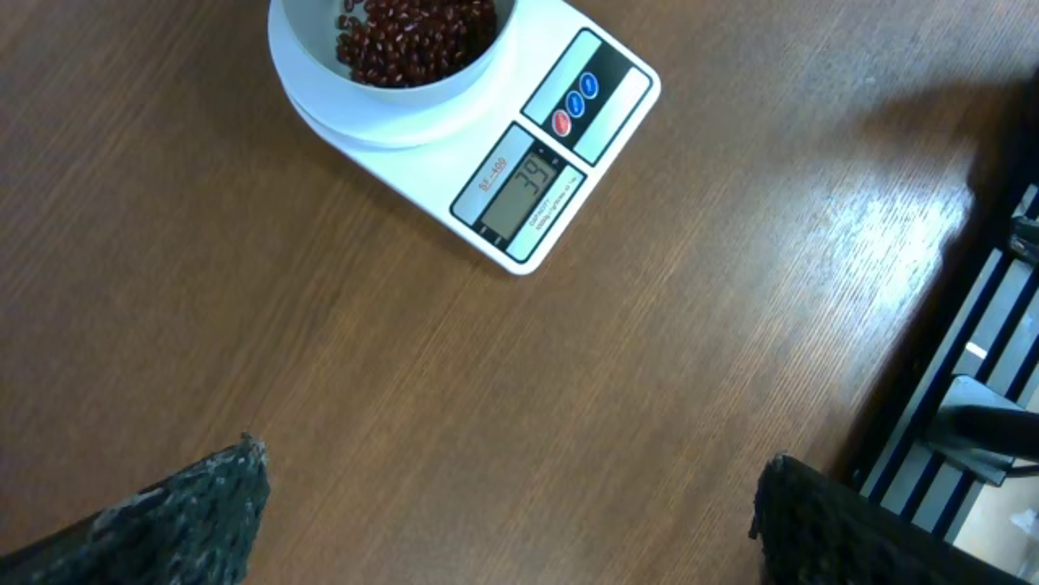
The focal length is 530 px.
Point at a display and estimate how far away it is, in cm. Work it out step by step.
Location: (528, 184)
Edges: (493, 231), (544, 161)
Size in pixels = √((544 − 493)² + (231 − 161)²) = 87 px
True size ≈ 5.2 cm
Distance = focal length × true size ÷ size in pixels = 530 × 5.2 ÷ 87 = 31.7 cm
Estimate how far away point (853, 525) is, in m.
0.07
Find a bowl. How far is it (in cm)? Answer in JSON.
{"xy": [315, 33], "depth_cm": 28.0}
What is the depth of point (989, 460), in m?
0.30
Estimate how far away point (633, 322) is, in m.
0.33
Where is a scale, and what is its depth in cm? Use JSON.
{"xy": [495, 156], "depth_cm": 31.3}
